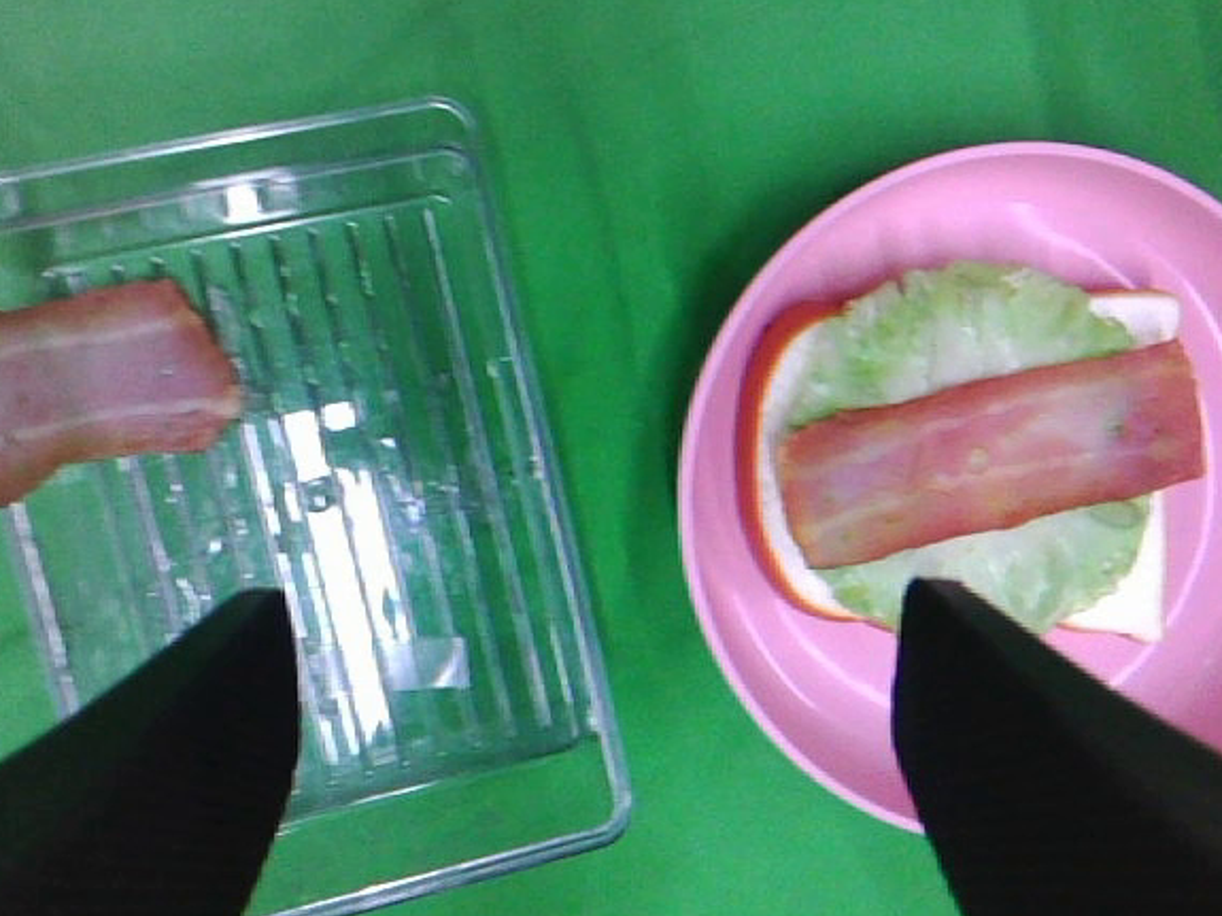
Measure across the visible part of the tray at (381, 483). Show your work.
Physical size ≈ 15.5 cm
Opposite edges: (22, 580), (552, 456)
Size in pixels = √((552 - 22)² + (580 - 456)²) = 544 px
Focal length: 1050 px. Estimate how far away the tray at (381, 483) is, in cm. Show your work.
Depth = focal length × physical size / size in pixels = 1050 × 15.5 / 544 = 29.9 cm
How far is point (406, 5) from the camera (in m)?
0.30
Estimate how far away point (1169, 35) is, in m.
0.34
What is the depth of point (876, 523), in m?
0.30
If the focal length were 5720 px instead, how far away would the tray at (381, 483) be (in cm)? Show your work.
Depth = focal length × physical size / size in pixels = 5720 × 15.5 / 544 = 163.0 cm
